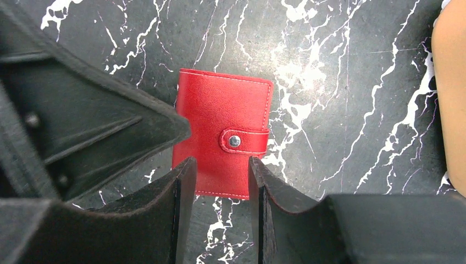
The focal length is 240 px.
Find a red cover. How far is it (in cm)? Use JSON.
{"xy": [222, 100], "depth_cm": 19.3}
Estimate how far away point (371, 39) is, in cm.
19.9
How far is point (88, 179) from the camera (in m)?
0.116
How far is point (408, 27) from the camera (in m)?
0.196
